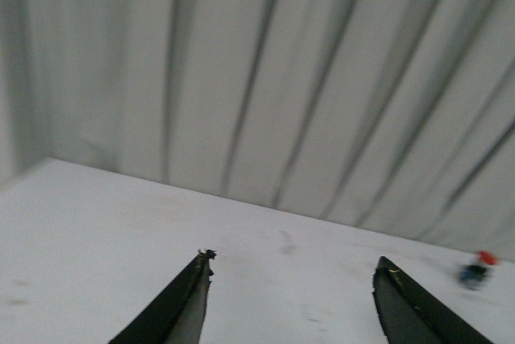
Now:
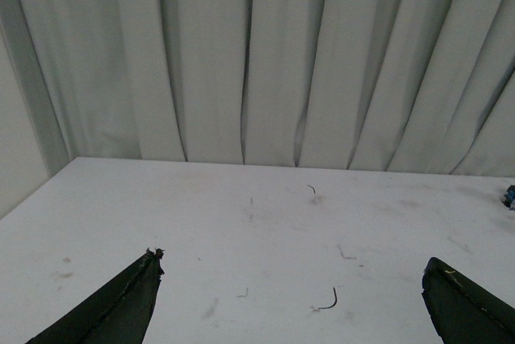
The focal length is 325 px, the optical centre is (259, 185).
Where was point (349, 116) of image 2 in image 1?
[334, 173]
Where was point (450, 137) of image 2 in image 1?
[422, 209]
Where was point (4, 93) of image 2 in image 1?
out of view
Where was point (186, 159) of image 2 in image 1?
[165, 181]
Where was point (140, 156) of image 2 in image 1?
[118, 169]
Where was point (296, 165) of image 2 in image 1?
[275, 207]
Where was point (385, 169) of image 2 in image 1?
[357, 226]
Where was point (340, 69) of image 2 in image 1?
[334, 130]
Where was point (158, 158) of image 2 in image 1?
[137, 174]
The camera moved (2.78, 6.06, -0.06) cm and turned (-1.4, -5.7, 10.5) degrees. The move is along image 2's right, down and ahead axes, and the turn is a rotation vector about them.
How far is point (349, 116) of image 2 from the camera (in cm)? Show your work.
Match in image 1: (334, 173)
Lens distortion: small
Corrected for the turn = (334, 173) rotated by (1.4, 5.7, -10.5) degrees = (365, 148)
Parallax in y = 148 − 116 = 32 px
Pixels from centre = 148 − 185 = -37 px
Depth = (focal length × move down − pixels from centre × move ahead) / parallax = (325 × 6.06 − (-37) × (-0.06)) / 32 = (1969.5 − 2.22) / 32 = 1967.28 / 32 = 61.5 cm
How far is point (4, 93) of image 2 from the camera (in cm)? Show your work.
Match in image 1: out of view, so can't triangulate
Estimated depth ≈ 51.4 cm
